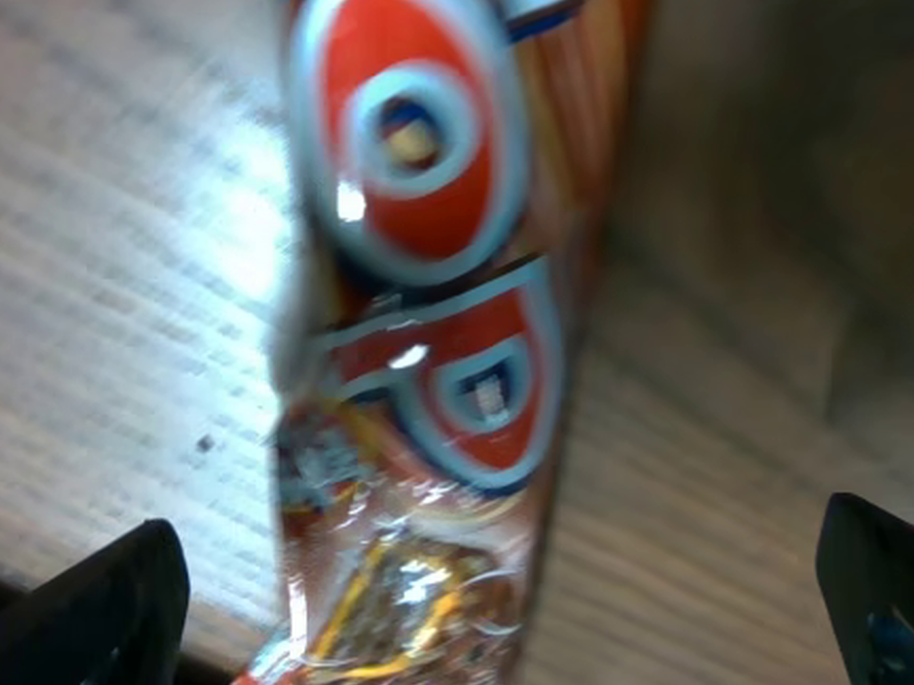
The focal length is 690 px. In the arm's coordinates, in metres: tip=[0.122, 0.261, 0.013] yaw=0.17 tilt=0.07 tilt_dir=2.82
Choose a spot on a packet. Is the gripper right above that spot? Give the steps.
Packet: pixel (462, 49)
Spot straight below the gripper: (487, 547)
Offset right in the image ≈ -0.002 m
Offset up in the image ≈ 0.067 m
Image right, in the arm's axes = (cos(yaw), sin(yaw)) = (cos(0.17), sin(0.17)) = (0.986, 0.169)
Image up, in the arm's axes = (-sin(yaw), cos(yaw)) = (-0.169, 0.986)
Move = offset right × image right + offset up × image up = -0.002 × (0.986, 0.169) + 0.067 × (-0.169, 0.986) = (-0.013, 0.066) m
Target = tip + move = (0.122, 0.261) + (-0.013, 0.066) = (0.109, 0.327) m
Length of the move = √((-0.013)² + 0.066²) = 0.067 m
Lined up (within 0.02 m)? 0.067 ≥ 0.02, so no
